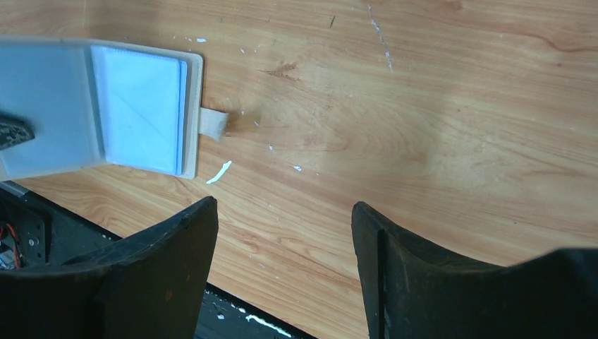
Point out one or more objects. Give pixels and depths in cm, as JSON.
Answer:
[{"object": "card holder", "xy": [141, 106], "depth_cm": 24.7}]

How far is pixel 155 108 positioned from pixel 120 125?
0.122 ft

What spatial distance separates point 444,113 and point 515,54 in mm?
46

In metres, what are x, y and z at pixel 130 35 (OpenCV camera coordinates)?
(-0.144, -0.114, 0.260)

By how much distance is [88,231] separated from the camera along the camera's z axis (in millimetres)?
337

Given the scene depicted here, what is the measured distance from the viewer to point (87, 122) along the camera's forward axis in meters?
0.246

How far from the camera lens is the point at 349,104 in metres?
0.204

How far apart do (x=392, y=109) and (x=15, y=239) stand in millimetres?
473

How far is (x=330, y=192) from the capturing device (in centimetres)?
22.3

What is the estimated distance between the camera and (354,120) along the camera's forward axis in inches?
8.09

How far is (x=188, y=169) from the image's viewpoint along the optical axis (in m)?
0.264

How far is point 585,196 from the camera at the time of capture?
168 millimetres

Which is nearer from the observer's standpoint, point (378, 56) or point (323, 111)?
point (378, 56)

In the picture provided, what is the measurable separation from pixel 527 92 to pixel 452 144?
0.047 metres

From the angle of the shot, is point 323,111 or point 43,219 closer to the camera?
point 323,111

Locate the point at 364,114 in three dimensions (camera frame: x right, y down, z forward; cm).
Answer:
(4.6, -3.6, 20.2)

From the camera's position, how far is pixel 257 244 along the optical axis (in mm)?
256

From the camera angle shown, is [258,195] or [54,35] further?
[54,35]
